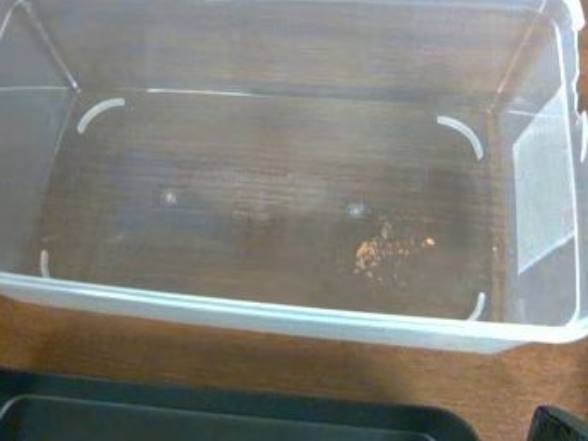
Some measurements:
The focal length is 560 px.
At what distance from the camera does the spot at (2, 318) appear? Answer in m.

0.331 m

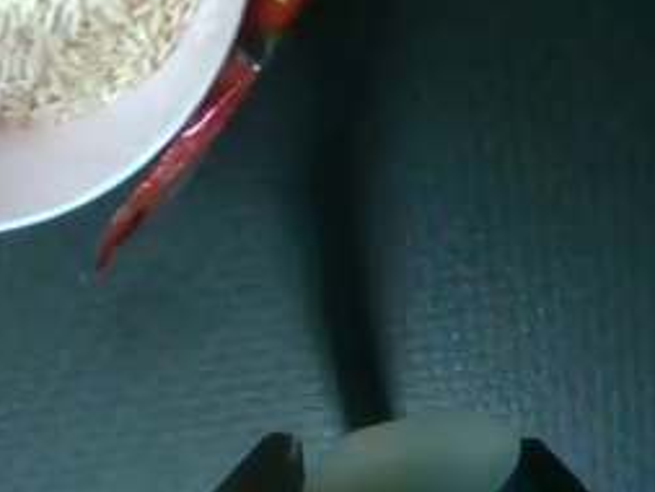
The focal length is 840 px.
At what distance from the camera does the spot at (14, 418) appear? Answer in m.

0.234 m

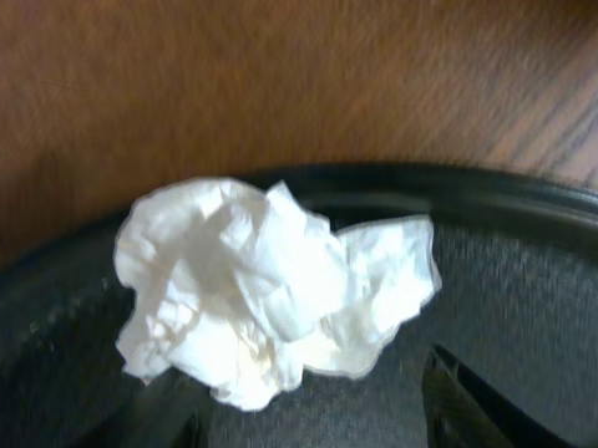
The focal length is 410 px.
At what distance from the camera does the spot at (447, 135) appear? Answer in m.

0.109 m

